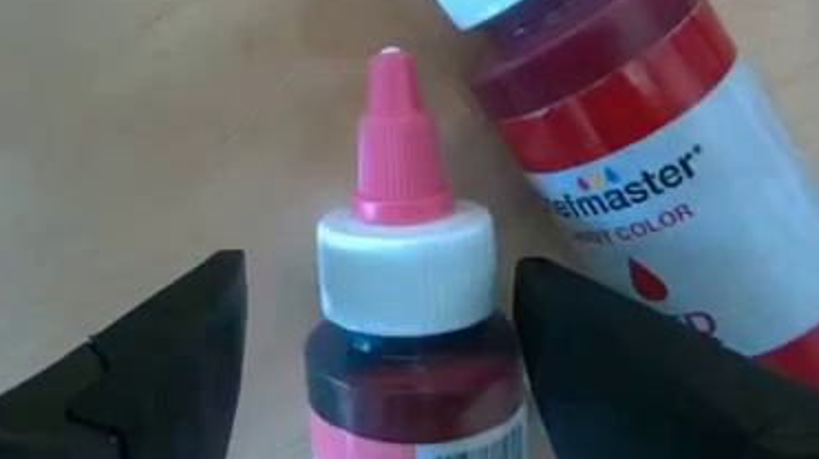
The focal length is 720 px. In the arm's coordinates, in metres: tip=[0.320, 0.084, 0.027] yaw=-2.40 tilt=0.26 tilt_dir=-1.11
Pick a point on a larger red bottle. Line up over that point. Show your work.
Larger red bottle: pixel (623, 98)
Spot straight below the gripper: (383, 283)
Gap right in the picture ≈ 0.028 m
Gap up in the picture ≈ 0.028 m
Picture right, in the arm's axes = (cos(yaw), sin(yaw)) = (cos(-2.40), sin(-2.40)) = (-0.737, -0.675)
Picture up, in the arm's axes = (-sin(yaw), cos(yaw)) = (0.675, -0.737)
Move = gap right × picture right + gap up × picture up = 0.028 × (-0.737, -0.675) + 0.028 × (0.675, -0.737) = (-0.002, -0.040) m
New position = tip + move = (0.320, 0.084) + (-0.002, -0.040) = (0.318, 0.044) m
Length of the move = √((-0.002)² + (-0.040)²) = 0.040 m
Lined up before moving (within 0.02 m)? 0.040 ≥ 0.02, so no
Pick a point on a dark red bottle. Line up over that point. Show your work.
Dark red bottle: pixel (416, 391)
Spot straight below the gripper: (383, 283)
Gap right in the picture ≈ 0.002 m
Gap up in the picture ≈ -0.011 m
Picture right, in the arm's axes = (cos(yaw), sin(yaw)) = (cos(-2.40), sin(-2.40)) = (-0.737, -0.675)
Picture up, in the arm's axes = (-sin(yaw), cos(yaw)) = (0.675, -0.737)
Move = gap right × picture right + gap up × picture up = 0.002 × (-0.737, -0.675) + (-0.011) × (0.675, -0.737) = (-0.009, 0.007) m
New position = tip + move = (0.320, 0.084) + (-0.009, 0.007) = (0.311, 0.091) m
Length of the move = √((-0.009)² + 0.007²) = 0.011 m
Lined up before moving (within 0.02 m)? 0.011 < 0.02, so yes
